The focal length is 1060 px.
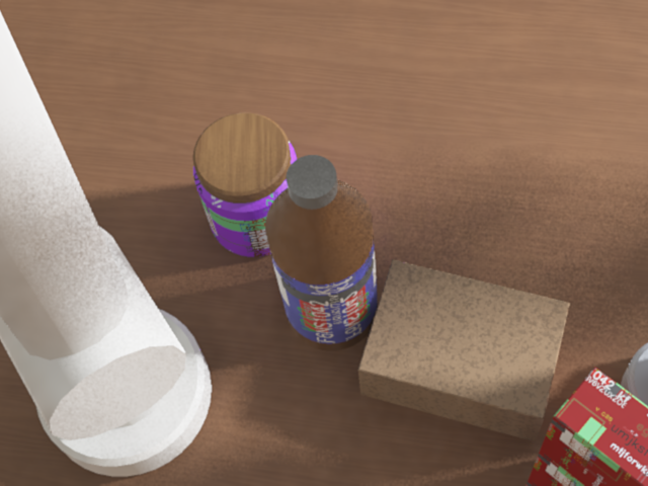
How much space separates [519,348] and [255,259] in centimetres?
22.1

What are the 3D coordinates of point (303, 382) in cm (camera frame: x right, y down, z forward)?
(-1.5, 10.2, 77.2)

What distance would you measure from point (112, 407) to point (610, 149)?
0.442m

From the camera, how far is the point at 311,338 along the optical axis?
2.519ft

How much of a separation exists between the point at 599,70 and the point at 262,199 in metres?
0.322

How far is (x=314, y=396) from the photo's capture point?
2.516 ft

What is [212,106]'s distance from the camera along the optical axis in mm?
889

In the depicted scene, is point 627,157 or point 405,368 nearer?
point 405,368

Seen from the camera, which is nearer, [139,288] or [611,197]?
[139,288]

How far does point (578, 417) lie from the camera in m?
0.566

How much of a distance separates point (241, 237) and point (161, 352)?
6.79 inches

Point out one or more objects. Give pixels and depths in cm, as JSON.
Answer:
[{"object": "jar", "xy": [241, 178], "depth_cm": 74.0}, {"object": "bottle", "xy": [323, 255], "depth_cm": 65.4}, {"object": "box", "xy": [463, 349], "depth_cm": 71.9}]

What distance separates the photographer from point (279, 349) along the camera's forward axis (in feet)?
2.576

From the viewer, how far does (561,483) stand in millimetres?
642

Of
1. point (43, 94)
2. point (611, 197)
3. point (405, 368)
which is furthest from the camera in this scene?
point (43, 94)

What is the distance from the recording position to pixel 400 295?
741 millimetres

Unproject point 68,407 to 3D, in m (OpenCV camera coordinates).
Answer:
(-0.149, 0.096, 0.619)

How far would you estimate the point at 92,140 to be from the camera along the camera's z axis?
0.882 m
